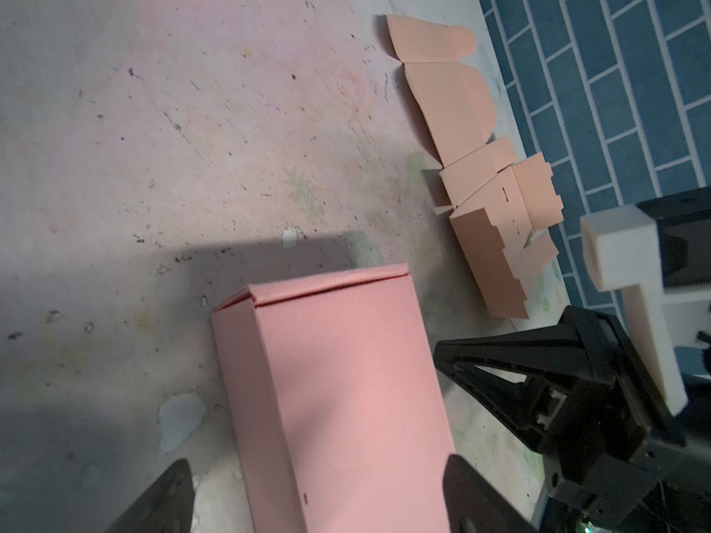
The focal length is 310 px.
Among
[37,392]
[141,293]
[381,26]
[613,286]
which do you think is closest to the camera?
[37,392]

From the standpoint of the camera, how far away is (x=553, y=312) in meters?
0.51

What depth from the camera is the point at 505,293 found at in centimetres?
29.4

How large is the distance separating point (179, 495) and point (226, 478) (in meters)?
0.06

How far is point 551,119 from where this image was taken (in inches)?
24.58

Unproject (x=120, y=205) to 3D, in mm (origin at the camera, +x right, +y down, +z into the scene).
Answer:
(-97, -23, 120)

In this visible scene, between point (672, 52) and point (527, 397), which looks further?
point (672, 52)

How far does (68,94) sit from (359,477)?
0.607 ft

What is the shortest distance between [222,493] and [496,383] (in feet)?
0.61

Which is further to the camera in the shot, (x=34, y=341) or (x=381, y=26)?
(x=381, y=26)

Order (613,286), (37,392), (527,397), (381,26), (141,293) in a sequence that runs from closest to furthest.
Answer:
1. (37,392)
2. (141,293)
3. (613,286)
4. (527,397)
5. (381,26)

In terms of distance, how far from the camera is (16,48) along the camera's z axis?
0.353ft

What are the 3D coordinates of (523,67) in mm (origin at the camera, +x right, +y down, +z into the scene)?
(293, -330, 635)

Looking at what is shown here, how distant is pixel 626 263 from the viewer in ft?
0.52

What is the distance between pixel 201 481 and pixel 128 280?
0.08m

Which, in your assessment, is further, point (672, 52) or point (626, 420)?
point (672, 52)

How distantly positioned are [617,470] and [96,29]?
303mm

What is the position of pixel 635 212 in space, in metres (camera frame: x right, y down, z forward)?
(0.125, -0.022, 0.163)

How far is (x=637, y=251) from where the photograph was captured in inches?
6.09

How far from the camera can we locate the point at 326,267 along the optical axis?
195 millimetres

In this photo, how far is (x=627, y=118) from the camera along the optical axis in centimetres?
56.6

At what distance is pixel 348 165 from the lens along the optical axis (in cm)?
23.4

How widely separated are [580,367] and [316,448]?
0.491 feet
